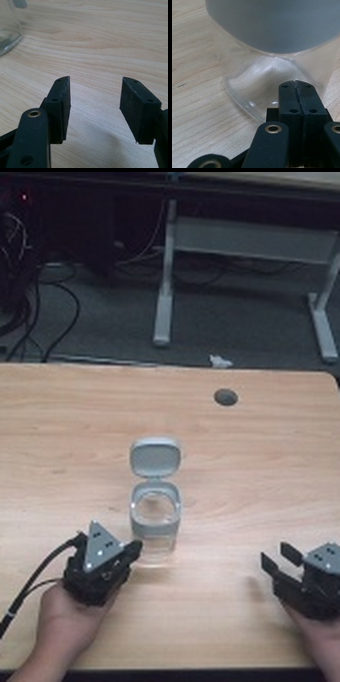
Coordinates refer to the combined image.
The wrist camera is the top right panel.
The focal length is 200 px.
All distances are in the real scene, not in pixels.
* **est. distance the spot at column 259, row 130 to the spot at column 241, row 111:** 0.151 m
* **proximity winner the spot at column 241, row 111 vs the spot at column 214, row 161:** The spot at column 214, row 161
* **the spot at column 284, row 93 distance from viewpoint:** 0.116 m
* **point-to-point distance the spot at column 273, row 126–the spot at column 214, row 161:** 0.026 m
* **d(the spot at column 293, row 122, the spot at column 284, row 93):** 0.033 m
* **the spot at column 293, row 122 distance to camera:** 0.084 m
